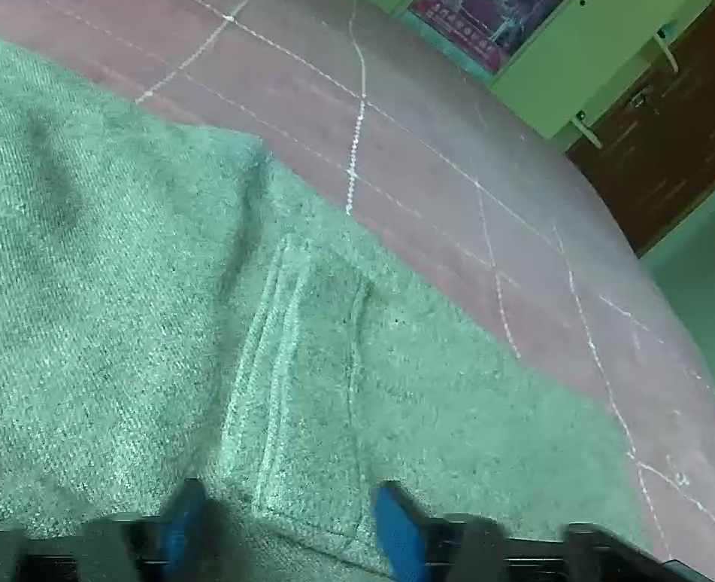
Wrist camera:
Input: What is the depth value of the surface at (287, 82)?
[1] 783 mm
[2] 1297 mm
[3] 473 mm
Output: [3]
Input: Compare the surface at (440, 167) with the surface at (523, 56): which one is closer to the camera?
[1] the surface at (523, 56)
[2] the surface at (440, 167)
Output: [2]
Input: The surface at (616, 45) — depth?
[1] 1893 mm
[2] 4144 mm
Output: [1]
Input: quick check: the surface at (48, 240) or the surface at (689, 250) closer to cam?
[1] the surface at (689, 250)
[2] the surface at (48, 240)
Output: [2]
